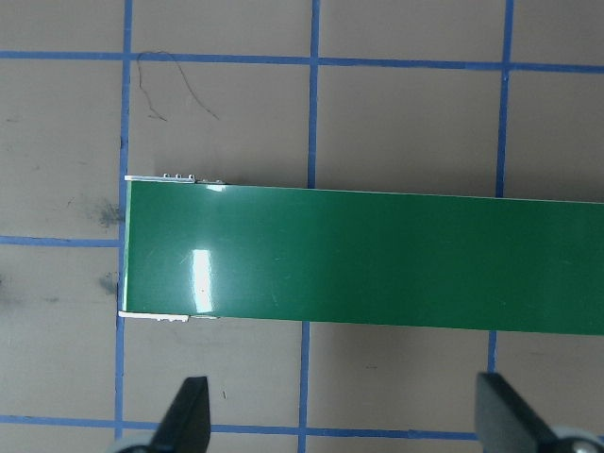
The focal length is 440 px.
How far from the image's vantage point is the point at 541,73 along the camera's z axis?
1.824 feet

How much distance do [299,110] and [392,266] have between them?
0.229m

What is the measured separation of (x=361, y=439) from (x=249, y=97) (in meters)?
0.464

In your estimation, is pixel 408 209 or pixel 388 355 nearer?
pixel 408 209

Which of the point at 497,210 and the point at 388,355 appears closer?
the point at 497,210

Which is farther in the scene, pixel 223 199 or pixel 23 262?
pixel 23 262

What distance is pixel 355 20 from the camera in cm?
55.6

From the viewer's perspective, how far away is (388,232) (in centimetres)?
49.3

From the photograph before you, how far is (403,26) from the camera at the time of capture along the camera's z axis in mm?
556

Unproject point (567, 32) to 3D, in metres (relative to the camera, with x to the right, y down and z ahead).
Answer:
(0.333, -0.245, 0.555)

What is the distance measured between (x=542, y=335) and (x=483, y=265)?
156 millimetres

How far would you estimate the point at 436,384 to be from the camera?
56.3 centimetres

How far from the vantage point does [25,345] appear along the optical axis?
0.565 metres

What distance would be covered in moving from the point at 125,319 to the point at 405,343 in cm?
36.3

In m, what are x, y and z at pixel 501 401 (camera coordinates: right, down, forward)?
(0.056, 0.051, 0.126)

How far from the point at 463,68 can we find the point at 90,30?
48.1 cm

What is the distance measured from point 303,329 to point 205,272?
0.503ft

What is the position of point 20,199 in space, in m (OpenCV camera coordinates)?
(-0.371, -0.032, 0.562)

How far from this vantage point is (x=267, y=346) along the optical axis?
22.19 inches

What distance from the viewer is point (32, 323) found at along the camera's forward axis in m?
0.565

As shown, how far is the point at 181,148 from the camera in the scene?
56.1 centimetres
